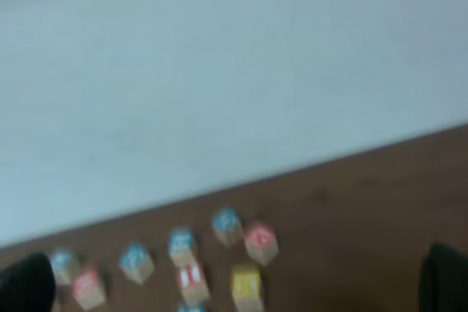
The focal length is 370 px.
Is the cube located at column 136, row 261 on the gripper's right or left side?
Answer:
left
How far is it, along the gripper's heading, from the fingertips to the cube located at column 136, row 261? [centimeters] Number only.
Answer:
30.1
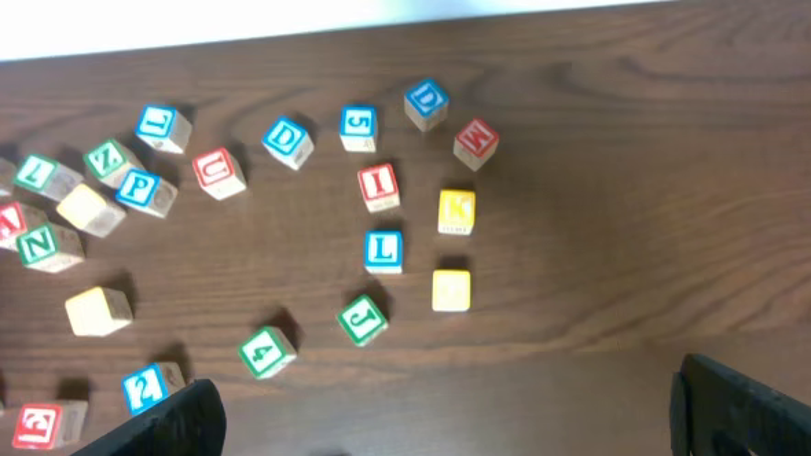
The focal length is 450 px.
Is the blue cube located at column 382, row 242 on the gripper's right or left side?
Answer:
left
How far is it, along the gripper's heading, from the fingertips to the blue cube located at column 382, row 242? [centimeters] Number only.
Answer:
26.9
